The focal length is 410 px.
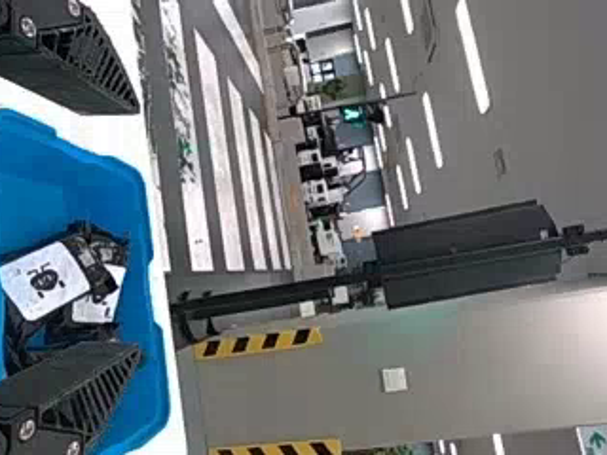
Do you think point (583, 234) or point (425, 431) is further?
point (425, 431)

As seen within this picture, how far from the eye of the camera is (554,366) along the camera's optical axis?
2.238 meters

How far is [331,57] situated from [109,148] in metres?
7.702

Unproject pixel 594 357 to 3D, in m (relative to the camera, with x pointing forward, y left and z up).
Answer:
(2.215, -1.531, -0.686)

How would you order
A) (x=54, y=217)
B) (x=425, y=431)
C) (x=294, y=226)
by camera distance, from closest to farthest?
(x=54, y=217) < (x=425, y=431) < (x=294, y=226)

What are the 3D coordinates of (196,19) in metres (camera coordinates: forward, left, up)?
(3.754, 0.998, 1.927)

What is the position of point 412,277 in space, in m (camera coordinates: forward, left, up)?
(1.716, -0.446, -0.207)

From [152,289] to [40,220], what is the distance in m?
0.239

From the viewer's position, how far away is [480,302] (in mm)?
2411

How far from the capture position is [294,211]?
767.8 cm

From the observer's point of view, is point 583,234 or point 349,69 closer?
point 583,234

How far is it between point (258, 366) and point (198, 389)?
15.55 inches

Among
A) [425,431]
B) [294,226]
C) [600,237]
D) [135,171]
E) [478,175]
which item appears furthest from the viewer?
[294,226]

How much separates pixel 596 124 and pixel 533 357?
157.2 cm

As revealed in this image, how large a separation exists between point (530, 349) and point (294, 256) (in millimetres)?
5168

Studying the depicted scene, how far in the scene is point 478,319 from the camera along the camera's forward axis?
2.312 meters

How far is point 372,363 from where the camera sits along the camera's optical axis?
236.7 centimetres

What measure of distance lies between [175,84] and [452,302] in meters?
2.399

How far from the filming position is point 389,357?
235.9 centimetres

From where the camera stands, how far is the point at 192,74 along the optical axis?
10.972ft

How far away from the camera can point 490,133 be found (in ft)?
14.632

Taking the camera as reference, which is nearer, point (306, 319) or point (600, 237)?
point (600, 237)

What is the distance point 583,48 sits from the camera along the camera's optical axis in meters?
2.699
